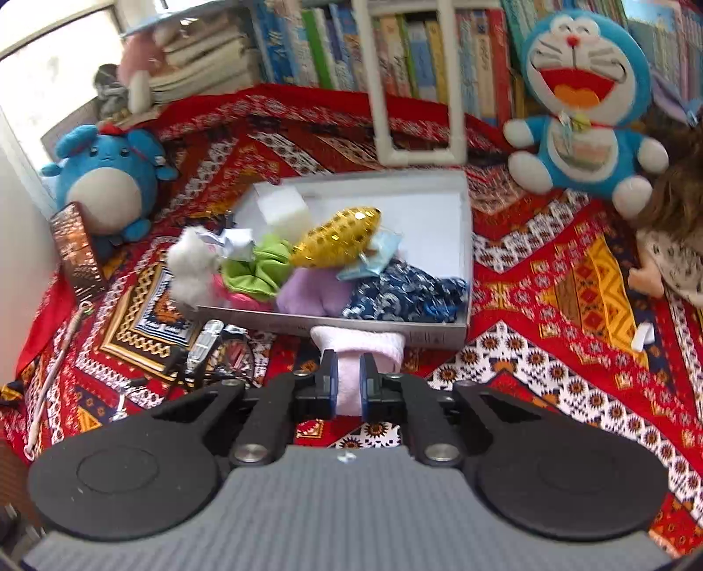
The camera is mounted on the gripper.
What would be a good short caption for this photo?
Soft items on a patterned rug
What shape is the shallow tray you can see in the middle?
Rectangular
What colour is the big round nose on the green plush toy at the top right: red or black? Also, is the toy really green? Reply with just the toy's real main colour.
Blue
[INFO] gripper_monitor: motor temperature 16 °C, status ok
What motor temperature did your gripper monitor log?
The logged motor temperature was 16 °C.
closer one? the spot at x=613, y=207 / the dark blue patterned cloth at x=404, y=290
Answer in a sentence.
The nearer one is the dark blue patterned cloth at x=404, y=290.
